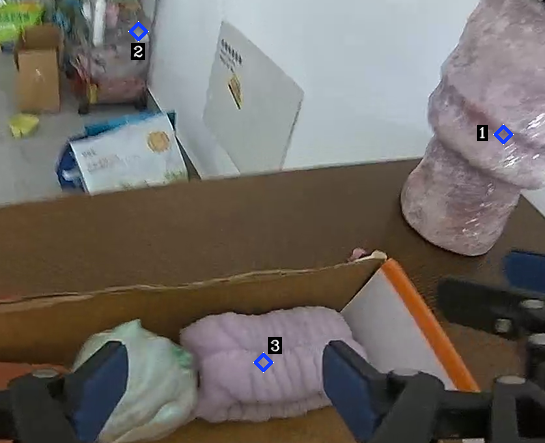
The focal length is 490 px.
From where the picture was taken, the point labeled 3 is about 25.1cm away.
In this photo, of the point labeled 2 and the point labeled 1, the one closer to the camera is the point labeled 1.
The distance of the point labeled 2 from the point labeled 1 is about 167.4cm.
